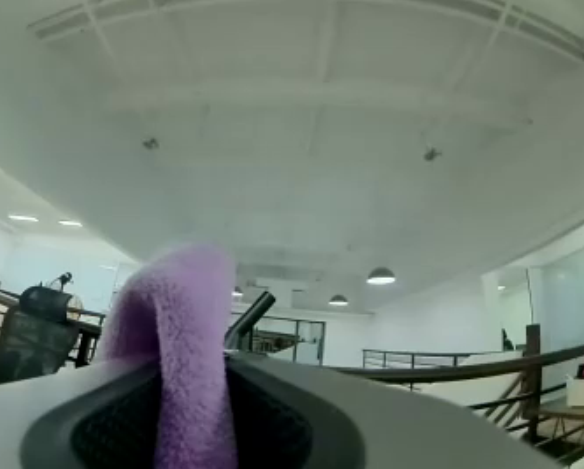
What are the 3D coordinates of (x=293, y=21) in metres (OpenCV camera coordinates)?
(0.144, -1.863, 2.025)

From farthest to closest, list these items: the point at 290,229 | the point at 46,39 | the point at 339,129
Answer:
the point at 290,229, the point at 339,129, the point at 46,39

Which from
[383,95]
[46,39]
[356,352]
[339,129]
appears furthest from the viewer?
[356,352]

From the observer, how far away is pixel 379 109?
9.915 feet

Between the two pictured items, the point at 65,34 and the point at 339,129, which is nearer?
the point at 65,34

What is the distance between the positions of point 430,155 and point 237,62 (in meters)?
2.151

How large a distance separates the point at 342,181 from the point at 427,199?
1.577 meters

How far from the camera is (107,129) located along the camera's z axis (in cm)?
278.0

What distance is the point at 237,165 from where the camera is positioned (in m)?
3.942

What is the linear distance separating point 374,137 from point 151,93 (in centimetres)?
285.3

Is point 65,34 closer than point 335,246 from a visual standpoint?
Yes

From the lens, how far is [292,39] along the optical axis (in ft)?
7.203

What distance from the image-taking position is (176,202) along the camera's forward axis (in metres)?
4.917

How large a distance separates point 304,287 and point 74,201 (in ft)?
21.020

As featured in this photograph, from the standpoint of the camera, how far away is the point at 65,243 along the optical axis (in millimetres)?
5383

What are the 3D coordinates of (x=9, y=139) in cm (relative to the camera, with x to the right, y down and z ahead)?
(-261.9, -92.2, 148.0)

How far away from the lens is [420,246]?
577.3 cm

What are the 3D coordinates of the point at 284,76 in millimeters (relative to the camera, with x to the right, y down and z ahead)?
(10, -1649, 2590)

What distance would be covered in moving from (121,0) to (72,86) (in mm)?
1292

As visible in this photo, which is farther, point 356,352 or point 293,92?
point 356,352

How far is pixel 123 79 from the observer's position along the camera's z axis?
229.5cm

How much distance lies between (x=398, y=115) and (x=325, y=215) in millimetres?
2450

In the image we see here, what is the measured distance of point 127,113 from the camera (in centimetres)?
280.2
